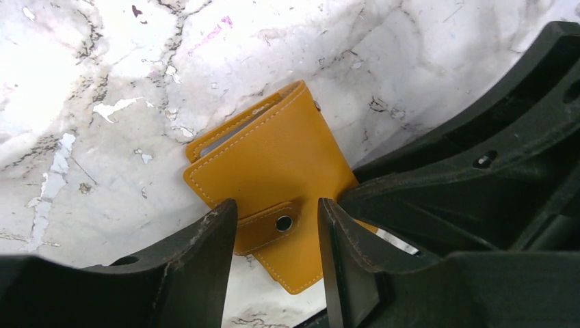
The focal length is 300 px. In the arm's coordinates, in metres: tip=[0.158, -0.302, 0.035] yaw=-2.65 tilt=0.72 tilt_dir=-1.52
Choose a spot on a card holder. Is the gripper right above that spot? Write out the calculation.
Card holder: at (269, 162)
Spot straight below the gripper: (274, 200)
Offset right in the picture: about -0.003 m
Offset up in the picture: about 0.021 m
Picture right, in the arm's axes = (cos(yaw), sin(yaw)) = (cos(-2.65), sin(-2.65)) = (-0.882, -0.472)
Picture up, in the arm's axes = (-sin(yaw), cos(yaw)) = (0.472, -0.882)
Move = offset right * picture right + offset up * picture up = -0.003 * (-0.882, -0.472) + 0.021 * (0.472, -0.882) = (0.013, -0.017) m
Goal = tip + move = (0.158, -0.302) + (0.013, -0.017) = (0.171, -0.319) m
Length of the move = sqrt(0.013^2 + (-0.017)^2) = 0.021 m
Lined up (within 0.02 m)? 0.021 >= 0.02, so no
